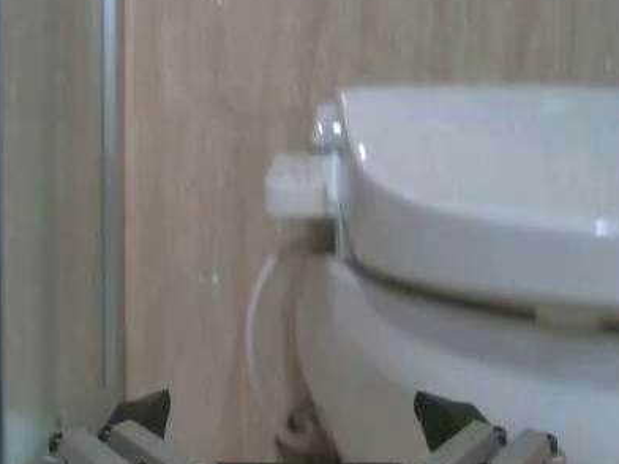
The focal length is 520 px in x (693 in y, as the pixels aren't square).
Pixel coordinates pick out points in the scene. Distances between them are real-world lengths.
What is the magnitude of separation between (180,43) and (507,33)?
605 mm

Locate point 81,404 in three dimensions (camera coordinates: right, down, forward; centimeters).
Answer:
(-40.9, 23.2, 89.3)

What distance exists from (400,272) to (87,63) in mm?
742

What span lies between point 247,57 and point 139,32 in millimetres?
205

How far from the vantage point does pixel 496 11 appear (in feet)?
3.221

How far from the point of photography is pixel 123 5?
3.095ft

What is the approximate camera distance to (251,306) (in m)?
0.922

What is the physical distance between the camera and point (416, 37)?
97.4cm

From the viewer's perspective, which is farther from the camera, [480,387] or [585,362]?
[480,387]

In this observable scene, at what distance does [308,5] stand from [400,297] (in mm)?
629

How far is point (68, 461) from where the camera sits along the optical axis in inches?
5.47

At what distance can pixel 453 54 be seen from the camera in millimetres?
979

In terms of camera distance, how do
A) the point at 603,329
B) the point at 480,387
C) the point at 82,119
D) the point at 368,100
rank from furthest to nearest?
the point at 82,119 → the point at 368,100 → the point at 480,387 → the point at 603,329

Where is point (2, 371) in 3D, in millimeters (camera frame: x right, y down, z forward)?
(-371, 126, 593)

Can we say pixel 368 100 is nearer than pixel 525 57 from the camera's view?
Yes

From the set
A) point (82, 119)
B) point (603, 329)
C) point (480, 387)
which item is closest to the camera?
point (603, 329)

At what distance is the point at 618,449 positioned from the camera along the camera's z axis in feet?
1.084

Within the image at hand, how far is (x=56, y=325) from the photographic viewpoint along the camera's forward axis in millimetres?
846

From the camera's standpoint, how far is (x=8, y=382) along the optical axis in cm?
60.6

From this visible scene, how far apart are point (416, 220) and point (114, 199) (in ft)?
2.289

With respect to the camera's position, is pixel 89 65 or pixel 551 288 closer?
pixel 551 288

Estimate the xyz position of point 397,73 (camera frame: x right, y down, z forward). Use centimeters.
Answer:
(16.0, -22.1, 97.2)

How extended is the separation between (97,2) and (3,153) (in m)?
0.422
